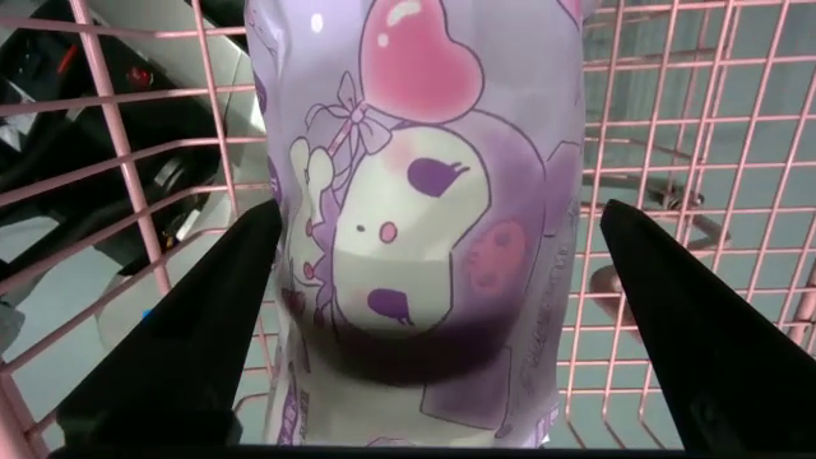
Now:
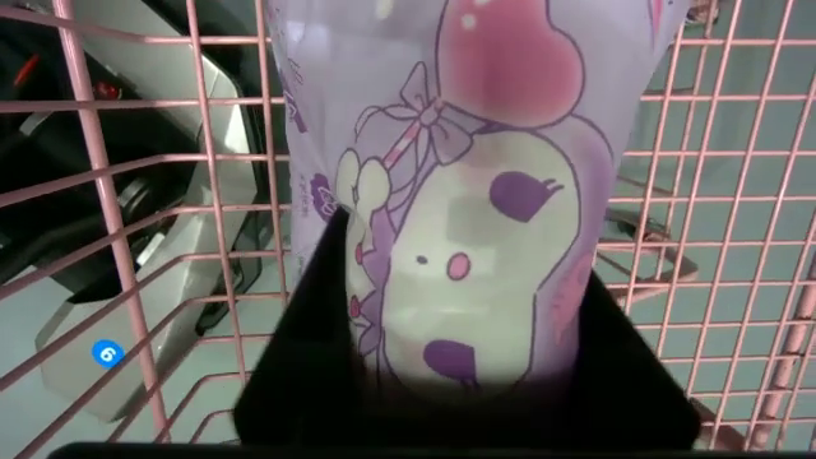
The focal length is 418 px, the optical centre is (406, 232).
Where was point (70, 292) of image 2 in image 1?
[120, 265]
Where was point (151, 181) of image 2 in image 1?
[184, 161]
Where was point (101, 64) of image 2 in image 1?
[133, 49]
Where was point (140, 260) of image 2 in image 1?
[179, 235]
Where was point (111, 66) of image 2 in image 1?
[142, 51]
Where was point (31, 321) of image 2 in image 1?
[87, 292]
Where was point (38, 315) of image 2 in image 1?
[93, 286]
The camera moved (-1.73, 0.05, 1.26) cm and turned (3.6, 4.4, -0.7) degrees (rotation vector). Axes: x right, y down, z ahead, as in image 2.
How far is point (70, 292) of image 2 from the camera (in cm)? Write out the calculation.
Same point in image 1: (120, 265)
Lens distortion: small
Corrected for the turn = (120, 265) rotated by (-3.6, -4.4, 0.7) degrees = (67, 290)
Disparity in x = 67 - 70 = -3 px, too small to triangulate
Depth ~ 70.6 cm
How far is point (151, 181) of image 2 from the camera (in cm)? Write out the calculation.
Same point in image 1: (184, 161)
Lens distortion: small
Corrected for the turn = (184, 161) rotated by (-3.6, -4.4, 0.7) degrees = (144, 182)
Disparity in x = 144 - 151 = -7 px, too small to triangulate
Depth ~ 62.2 cm
